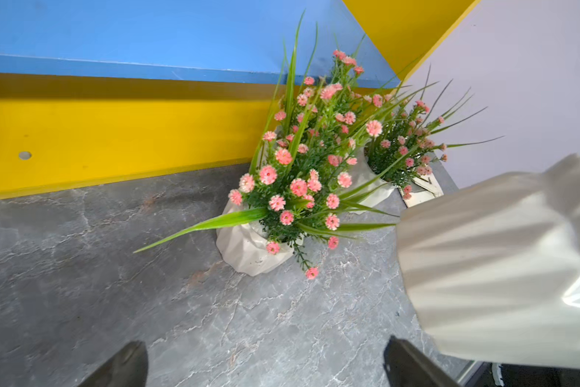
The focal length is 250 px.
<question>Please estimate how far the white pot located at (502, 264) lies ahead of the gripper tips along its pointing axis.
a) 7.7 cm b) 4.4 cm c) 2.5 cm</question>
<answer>c)</answer>
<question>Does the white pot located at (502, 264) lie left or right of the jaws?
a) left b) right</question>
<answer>b)</answer>
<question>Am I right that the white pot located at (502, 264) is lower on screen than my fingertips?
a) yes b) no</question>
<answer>b)</answer>
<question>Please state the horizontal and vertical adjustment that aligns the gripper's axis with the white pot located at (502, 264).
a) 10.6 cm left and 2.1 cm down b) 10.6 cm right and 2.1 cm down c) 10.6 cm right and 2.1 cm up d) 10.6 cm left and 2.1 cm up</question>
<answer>c)</answer>
